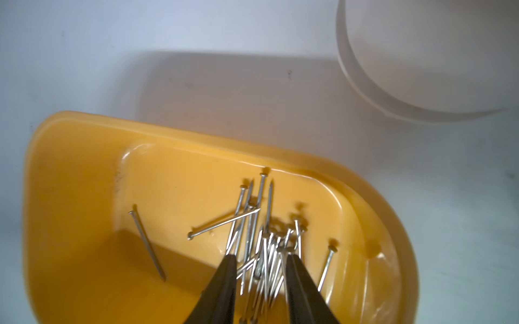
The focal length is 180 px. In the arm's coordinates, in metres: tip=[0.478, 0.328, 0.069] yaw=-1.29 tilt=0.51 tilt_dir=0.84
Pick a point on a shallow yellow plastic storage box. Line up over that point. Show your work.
Shallow yellow plastic storage box: pixel (101, 164)
Going straight down, the gripper lands at: (279, 226)
Gap right in the picture ≈ -0.157 m
Gap up in the picture ≈ 0.042 m
Picture right, in the arm's axes = (cos(yaw), sin(yaw)) = (cos(-1.29), sin(-1.29)) = (0.277, -0.961)
Picture up, in the arm's axes = (-sin(yaw), cos(yaw)) = (0.961, 0.277)
Move = gap right × picture right + gap up × picture up = -0.157 × (0.277, -0.961) + 0.042 × (0.961, 0.277) = (-0.003, 0.163) m
Goal = tip + move = (0.478, 0.328) + (-0.003, 0.163) = (0.475, 0.491) m
Distance to move = √((-0.003)² + 0.163²) = 0.163 m
Lined up already (within 0.02 m)? 0.163 ≥ 0.02, so no
